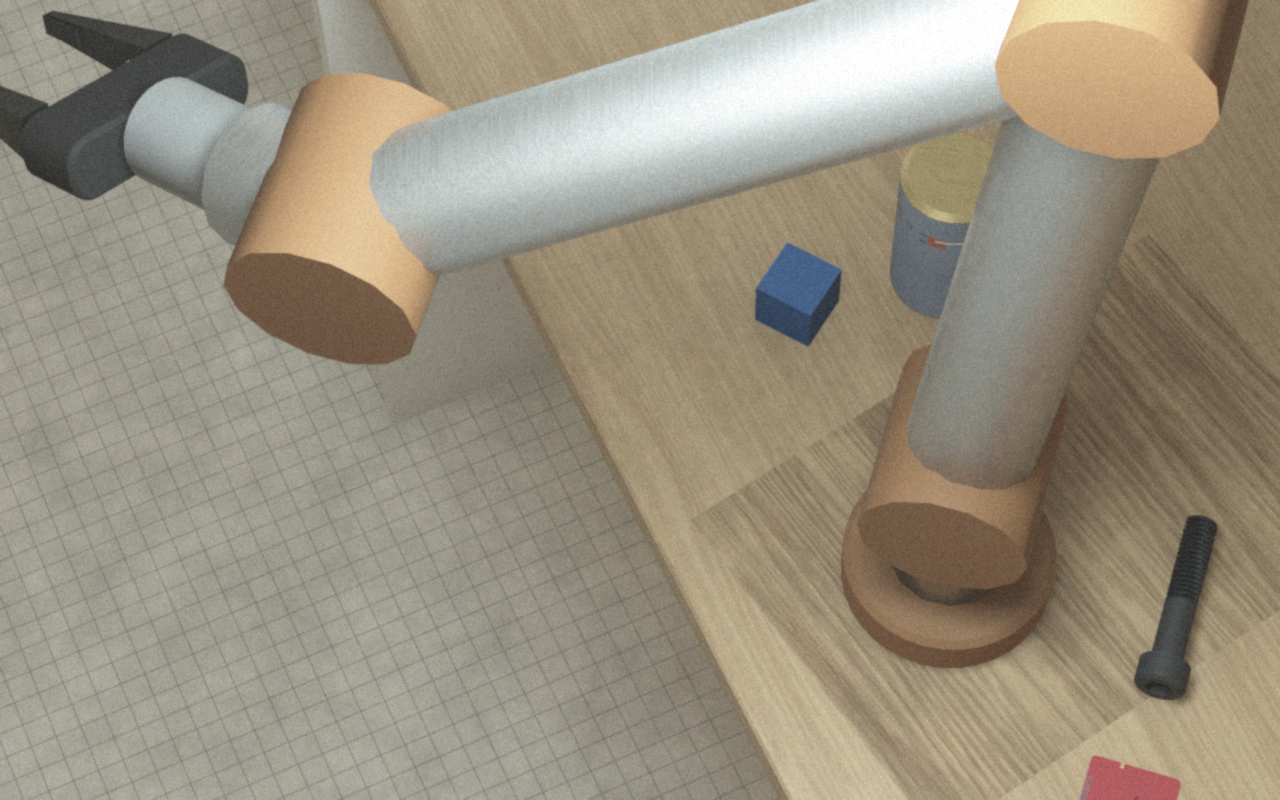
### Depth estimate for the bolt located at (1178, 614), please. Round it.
1.8 metres

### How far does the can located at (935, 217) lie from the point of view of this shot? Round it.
1.9 metres

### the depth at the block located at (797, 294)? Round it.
1.9 metres

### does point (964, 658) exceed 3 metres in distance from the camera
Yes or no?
no

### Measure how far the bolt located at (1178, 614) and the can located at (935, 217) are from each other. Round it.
0.3 metres

